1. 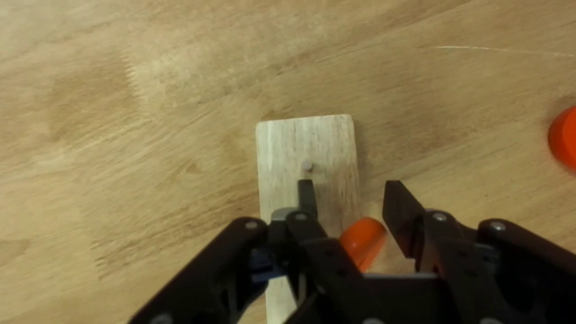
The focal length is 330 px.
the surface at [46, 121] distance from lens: 7.9 inches
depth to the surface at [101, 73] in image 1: 8.0 inches
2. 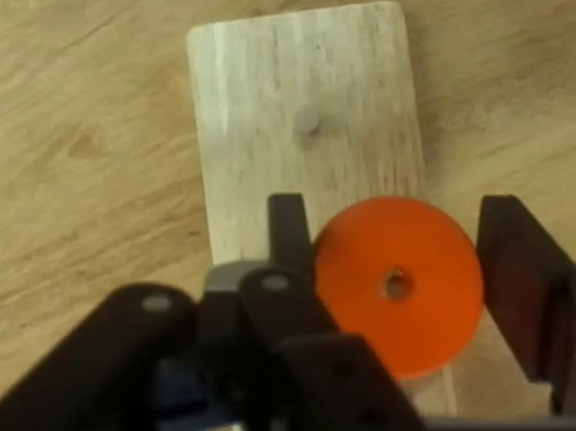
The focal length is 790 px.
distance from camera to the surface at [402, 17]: 7.8 inches
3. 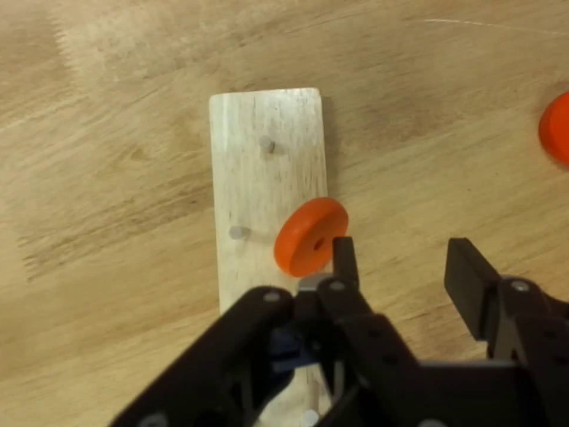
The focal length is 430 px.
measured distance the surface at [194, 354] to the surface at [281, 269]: 3.9 inches
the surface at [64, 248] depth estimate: 8.9 inches
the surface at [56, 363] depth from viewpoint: 8.7 inches
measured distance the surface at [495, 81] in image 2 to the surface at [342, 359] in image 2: 5.0 inches
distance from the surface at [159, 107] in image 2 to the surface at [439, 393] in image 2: 4.0 inches
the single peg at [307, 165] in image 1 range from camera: 7.0 inches
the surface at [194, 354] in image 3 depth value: 3.8 inches
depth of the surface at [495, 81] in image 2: 8.1 inches
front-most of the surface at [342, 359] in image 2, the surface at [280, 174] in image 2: the surface at [342, 359] in image 2
